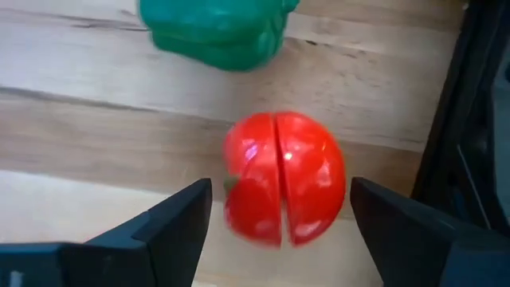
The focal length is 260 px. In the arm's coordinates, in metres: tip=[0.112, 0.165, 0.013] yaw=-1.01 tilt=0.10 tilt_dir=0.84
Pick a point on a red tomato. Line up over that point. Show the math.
Red tomato: at (284, 159)
Where the gripper would land: (285, 188)
Error right in the picture: about -0.001 m
Error up in the picture: about 0.019 m
Picture right, in the arm's axes = (cos(yaw), sin(yaw)) = (cos(-1.01), sin(-1.01)) = (0.532, -0.847)
Picture up, in the arm's axes = (-sin(yaw), cos(yaw)) = (0.847, 0.532)
Move = error right * picture right + error up * picture up = -0.001 * (0.532, -0.847) + 0.019 * (0.847, 0.532) = (0.016, 0.011) m
New position = tip + move = (0.112, 0.165) + (0.016, 0.011) = (0.128, 0.176) m
Distance to move = sqrt(0.016^2 + 0.011^2) = 0.019 m
Lined up before the move (within 0.02 m)? 0.019 < 0.02, so yes
